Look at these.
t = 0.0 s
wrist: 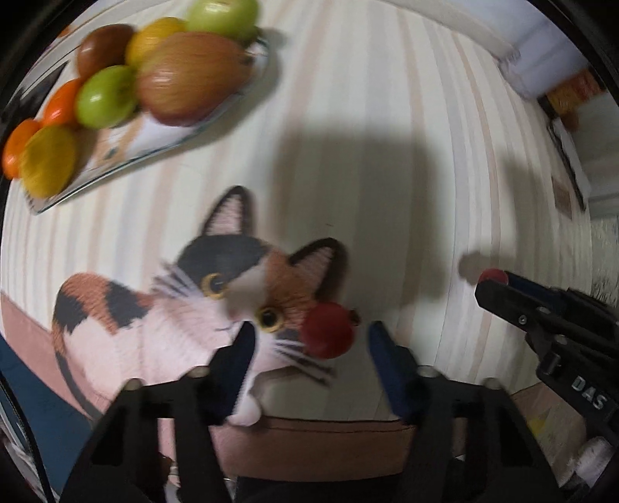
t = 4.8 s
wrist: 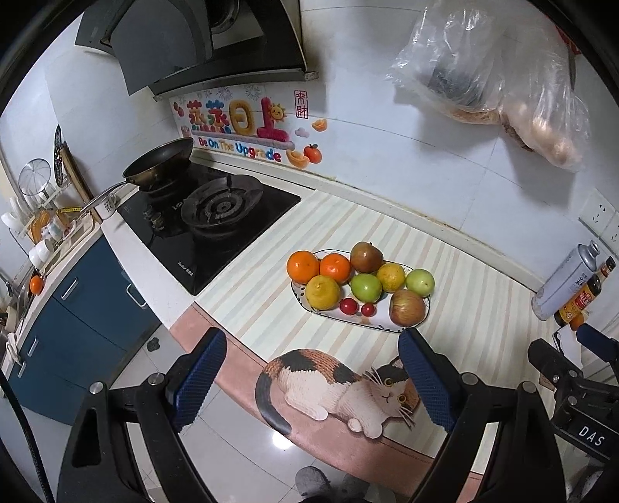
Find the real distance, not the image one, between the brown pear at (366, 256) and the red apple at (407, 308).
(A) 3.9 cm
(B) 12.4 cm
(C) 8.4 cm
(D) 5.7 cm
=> B
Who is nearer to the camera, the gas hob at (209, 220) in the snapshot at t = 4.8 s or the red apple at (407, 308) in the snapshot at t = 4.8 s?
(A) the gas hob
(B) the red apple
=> B
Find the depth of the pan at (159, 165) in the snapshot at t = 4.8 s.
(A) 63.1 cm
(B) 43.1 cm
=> A
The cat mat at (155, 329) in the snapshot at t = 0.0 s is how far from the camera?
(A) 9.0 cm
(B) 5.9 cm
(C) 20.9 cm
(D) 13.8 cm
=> D
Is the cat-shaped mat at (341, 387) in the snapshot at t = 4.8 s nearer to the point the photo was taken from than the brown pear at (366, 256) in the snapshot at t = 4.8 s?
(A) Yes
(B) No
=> A
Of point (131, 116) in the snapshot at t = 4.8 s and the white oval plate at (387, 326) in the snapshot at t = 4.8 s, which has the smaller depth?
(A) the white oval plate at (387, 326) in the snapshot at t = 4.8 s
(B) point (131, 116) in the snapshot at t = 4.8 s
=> A
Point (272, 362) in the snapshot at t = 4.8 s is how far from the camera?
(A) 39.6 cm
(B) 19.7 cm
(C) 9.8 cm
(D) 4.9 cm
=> A
